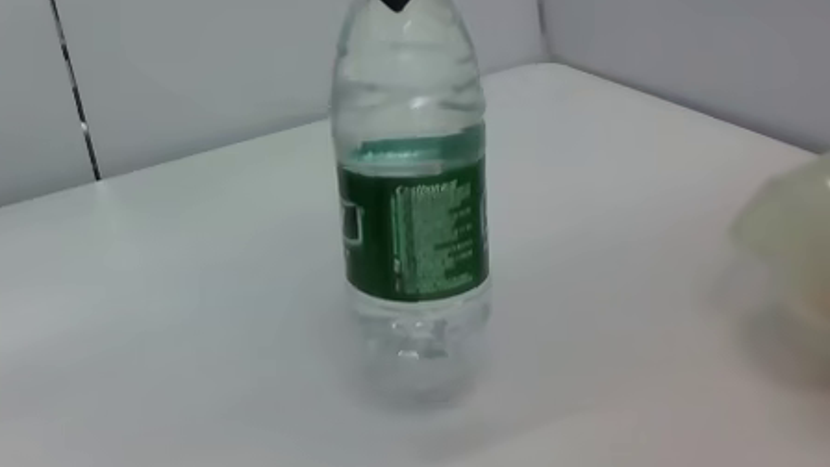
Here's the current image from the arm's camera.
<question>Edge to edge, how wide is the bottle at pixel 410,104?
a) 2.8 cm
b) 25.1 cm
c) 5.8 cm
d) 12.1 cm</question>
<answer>c</answer>
